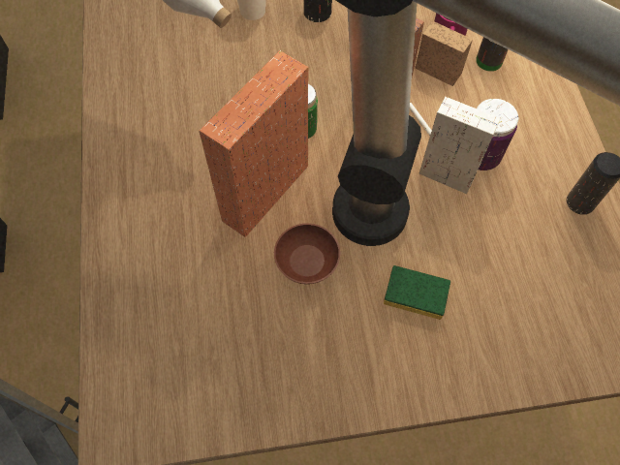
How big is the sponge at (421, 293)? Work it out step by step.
Physical size ~ 9.9 cm
Edge pixels: (388, 285), (446, 300)
Size in pixels = sqrt((446 - 388)**2 + (300 - 285)**2) = 60 px
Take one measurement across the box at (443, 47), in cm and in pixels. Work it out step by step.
Physical size ~ 10.4 cm
Edge pixels: (431, 76), (452, 30)
Size in pixels = sqrt((452 - 431)**2 + (76 - 30)**2) = 51 px
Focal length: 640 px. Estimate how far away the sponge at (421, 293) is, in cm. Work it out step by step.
Depth = focal length * physical size / size in pixels = 640 * 9.9 / 60 = 105.6 cm
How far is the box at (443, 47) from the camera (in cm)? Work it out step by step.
Depth = focal length * physical size / size in pixels = 640 * 10.4 / 51 = 130.5 cm
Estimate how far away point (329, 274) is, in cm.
107.9
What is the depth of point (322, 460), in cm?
179.7
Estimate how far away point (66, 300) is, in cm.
201.0
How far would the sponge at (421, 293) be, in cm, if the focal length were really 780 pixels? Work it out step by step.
Depth = focal length * physical size / size in pixels = 780 * 9.9 / 60 = 128.7 cm
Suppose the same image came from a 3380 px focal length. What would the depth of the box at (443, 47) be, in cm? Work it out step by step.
Depth = focal length * physical size / size in pixels = 3380 * 10.4 / 51 = 689.3 cm
